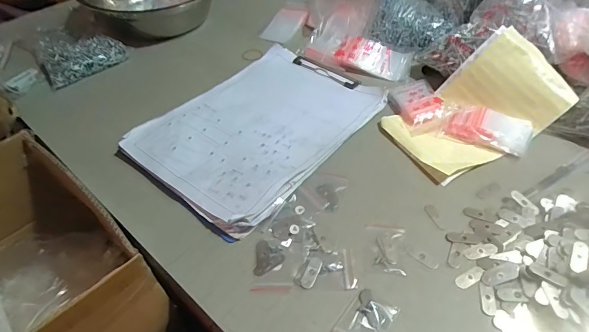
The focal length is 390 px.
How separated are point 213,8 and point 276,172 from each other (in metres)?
0.437

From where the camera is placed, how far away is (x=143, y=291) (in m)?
0.353

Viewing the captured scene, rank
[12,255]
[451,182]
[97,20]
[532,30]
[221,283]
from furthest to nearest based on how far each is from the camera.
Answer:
[97,20] > [532,30] > [12,255] > [451,182] > [221,283]

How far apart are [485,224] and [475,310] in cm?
9.8

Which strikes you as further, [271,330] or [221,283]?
[221,283]

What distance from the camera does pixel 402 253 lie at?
0.385 m

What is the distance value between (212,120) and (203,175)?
95mm

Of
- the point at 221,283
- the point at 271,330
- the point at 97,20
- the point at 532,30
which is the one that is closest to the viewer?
the point at 271,330

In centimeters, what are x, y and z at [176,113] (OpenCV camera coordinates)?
(-15.6, -7.0, 50.9)

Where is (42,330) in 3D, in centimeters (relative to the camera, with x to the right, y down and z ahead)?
(-19.0, 12.4, 29.1)

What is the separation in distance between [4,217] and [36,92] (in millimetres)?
195

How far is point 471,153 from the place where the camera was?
1.554ft

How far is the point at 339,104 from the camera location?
20.67 inches

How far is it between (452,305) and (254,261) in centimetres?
18.8

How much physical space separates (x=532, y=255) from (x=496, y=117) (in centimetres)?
18.8

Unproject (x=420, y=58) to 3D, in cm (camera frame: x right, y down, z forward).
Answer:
(18.5, -15.8, 57.1)

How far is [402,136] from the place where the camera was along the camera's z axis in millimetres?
489

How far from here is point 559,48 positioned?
0.529 meters

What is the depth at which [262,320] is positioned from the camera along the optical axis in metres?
0.341

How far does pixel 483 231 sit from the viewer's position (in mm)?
398

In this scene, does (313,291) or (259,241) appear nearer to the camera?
(313,291)

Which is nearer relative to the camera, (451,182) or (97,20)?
(451,182)

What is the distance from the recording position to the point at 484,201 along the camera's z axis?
428mm
